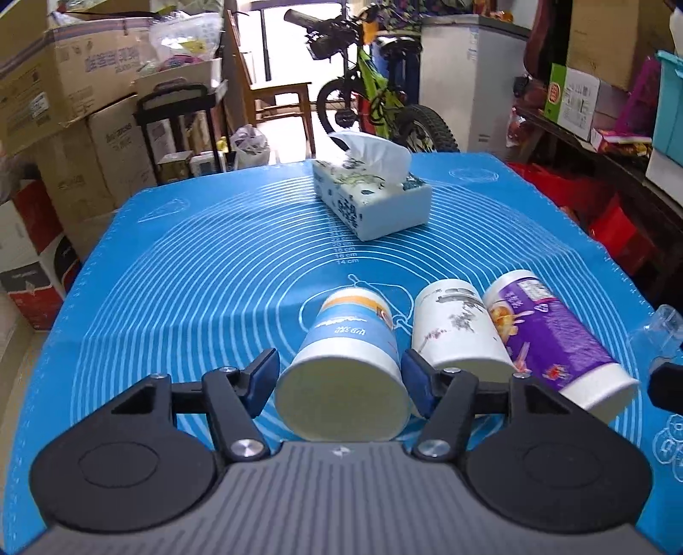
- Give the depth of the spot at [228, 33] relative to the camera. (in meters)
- approximately 1.234 m
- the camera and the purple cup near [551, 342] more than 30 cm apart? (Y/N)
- N
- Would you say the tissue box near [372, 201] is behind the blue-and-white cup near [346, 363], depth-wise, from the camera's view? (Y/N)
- Y
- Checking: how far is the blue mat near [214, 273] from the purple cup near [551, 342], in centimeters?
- approximately 29.4 cm
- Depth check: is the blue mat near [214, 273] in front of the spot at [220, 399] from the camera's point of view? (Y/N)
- N
